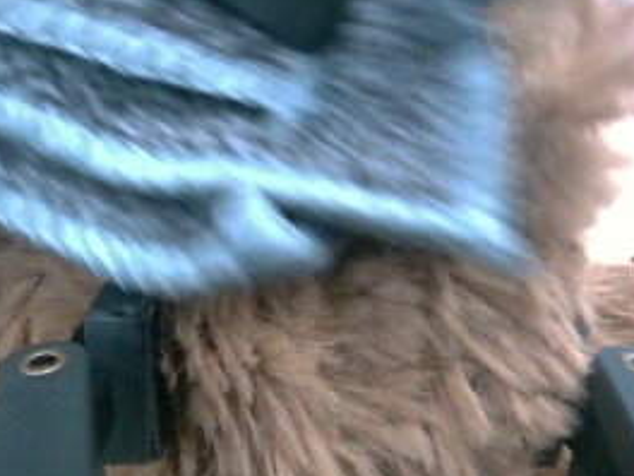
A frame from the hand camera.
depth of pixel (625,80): 7.3 cm
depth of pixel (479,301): 7.5 cm
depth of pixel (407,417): 7.3 cm
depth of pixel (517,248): 7.4 cm
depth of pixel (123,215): 8.7 cm
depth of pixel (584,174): 7.3 cm
